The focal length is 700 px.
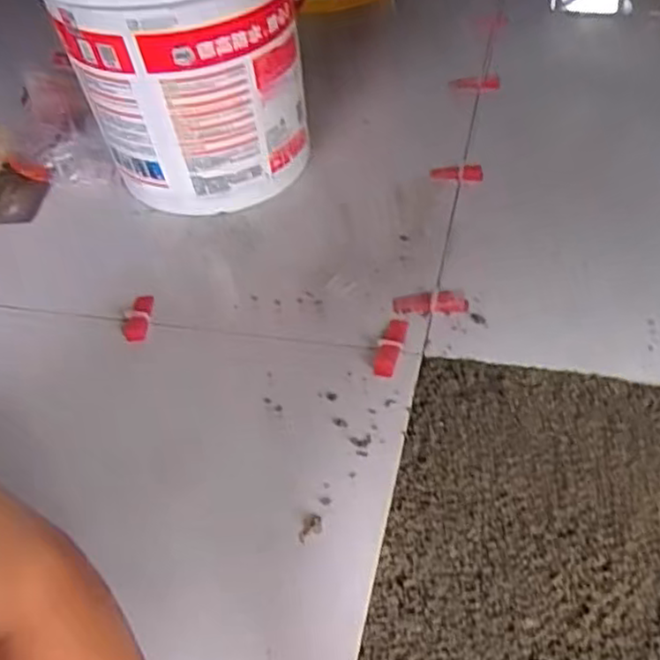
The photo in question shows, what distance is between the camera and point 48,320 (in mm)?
880

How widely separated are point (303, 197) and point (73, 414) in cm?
42.3

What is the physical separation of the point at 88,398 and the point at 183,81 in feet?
1.23

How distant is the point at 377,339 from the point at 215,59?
0.37 metres

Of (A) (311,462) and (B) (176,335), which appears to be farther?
(B) (176,335)

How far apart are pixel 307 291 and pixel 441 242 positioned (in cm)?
18.9

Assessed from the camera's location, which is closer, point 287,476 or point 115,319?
point 287,476

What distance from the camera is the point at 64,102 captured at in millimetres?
1078

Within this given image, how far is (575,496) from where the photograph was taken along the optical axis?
2.097ft

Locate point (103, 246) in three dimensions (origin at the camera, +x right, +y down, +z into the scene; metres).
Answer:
(-0.293, -0.108, 0.964)

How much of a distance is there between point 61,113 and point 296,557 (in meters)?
0.78

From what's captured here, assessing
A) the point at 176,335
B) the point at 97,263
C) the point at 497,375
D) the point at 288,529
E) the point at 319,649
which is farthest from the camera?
the point at 97,263

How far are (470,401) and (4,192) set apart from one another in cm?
71.6

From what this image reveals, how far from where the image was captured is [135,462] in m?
0.72

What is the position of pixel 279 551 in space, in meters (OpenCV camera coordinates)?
(-0.045, 0.201, 0.637)

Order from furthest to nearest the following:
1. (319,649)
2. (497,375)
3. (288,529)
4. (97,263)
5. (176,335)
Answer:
1. (97,263)
2. (176,335)
3. (497,375)
4. (288,529)
5. (319,649)

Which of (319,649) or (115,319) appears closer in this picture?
(319,649)

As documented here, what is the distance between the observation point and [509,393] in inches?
28.99

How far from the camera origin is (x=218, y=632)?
59.2cm

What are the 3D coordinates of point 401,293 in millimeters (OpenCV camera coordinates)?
(89, -44, 854)

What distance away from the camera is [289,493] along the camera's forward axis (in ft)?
2.23

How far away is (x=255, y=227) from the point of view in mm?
974

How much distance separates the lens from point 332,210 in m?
0.97
